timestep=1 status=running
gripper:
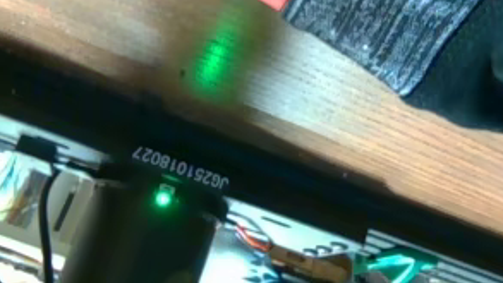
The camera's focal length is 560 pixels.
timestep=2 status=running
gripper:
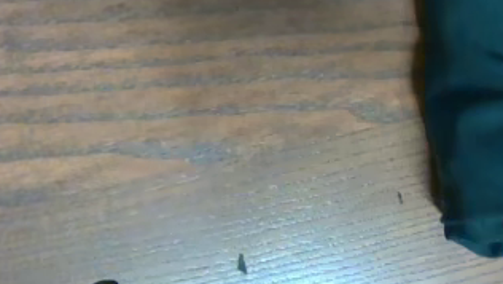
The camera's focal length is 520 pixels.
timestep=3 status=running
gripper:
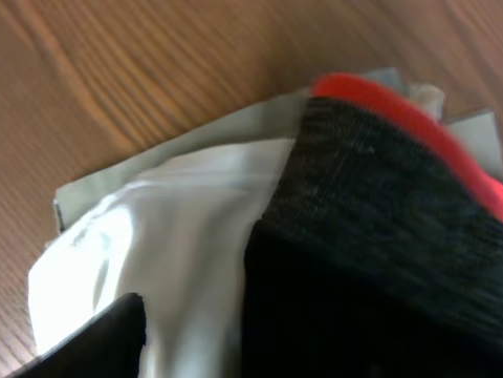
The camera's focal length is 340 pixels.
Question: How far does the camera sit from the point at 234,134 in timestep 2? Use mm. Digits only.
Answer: 247

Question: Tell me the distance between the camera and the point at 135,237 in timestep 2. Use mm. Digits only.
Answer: 247

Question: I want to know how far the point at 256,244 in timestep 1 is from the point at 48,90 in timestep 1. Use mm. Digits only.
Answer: 122

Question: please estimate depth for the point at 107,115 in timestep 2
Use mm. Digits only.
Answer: 248

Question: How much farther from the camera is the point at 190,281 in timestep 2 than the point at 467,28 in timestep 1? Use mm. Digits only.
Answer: 124

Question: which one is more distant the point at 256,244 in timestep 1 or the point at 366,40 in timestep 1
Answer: point at 256,244 in timestep 1

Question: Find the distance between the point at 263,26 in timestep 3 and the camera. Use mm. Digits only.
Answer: 245

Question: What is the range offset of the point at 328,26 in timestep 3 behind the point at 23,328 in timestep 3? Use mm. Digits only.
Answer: 69

